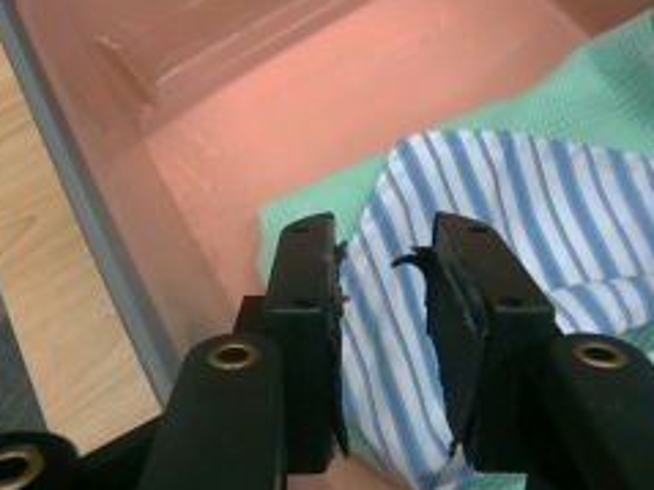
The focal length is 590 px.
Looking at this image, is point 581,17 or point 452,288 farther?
point 581,17

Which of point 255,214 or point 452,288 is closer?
point 452,288

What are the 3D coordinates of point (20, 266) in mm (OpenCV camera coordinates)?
(-122, 9, 238)

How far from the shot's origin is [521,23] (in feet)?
0.797

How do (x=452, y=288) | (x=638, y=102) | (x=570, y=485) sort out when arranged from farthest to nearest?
(x=638, y=102), (x=452, y=288), (x=570, y=485)

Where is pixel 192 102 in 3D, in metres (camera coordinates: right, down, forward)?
(-0.056, -0.060, 0.253)

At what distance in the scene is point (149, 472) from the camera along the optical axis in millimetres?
56

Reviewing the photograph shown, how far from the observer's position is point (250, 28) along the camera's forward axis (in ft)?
0.864

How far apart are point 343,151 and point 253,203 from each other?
0.040 meters

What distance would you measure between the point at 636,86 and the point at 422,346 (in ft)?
0.365

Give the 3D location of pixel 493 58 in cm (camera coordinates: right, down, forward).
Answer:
(6.7, -7.4, 23.8)

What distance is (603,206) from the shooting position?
180 millimetres

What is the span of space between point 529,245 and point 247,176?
4.35 inches

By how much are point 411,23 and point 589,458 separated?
0.734 feet

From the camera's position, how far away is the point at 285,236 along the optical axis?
10.5 cm

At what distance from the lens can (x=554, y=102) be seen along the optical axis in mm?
194

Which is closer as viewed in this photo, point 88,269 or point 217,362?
point 217,362

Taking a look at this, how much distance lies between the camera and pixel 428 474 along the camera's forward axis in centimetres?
14.5

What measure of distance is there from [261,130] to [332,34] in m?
0.054

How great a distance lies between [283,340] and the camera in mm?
81

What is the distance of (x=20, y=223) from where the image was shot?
247 mm

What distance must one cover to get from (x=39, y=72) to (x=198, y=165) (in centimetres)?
8.3

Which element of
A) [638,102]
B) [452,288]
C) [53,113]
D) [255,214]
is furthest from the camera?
[255,214]
